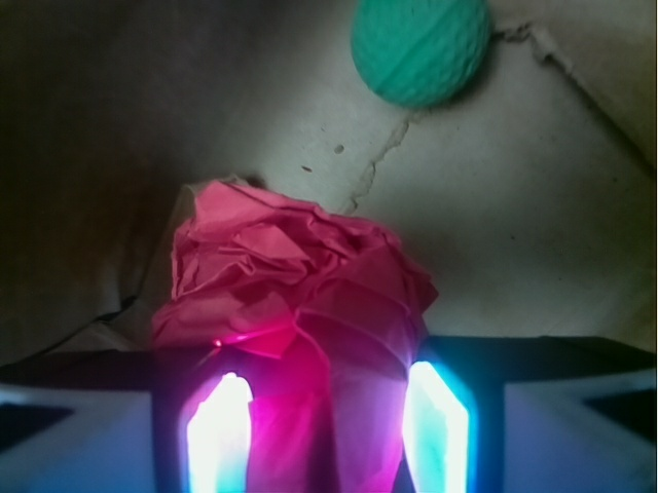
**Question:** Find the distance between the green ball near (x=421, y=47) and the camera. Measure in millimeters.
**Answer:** 90

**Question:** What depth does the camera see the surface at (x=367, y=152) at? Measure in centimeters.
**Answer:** 12.7

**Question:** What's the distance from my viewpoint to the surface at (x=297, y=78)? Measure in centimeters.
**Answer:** 12.7

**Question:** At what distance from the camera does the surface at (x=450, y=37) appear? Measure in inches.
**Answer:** 3.5

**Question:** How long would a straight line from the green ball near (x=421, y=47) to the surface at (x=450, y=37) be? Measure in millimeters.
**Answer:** 8

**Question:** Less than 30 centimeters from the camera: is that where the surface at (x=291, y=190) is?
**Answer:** yep

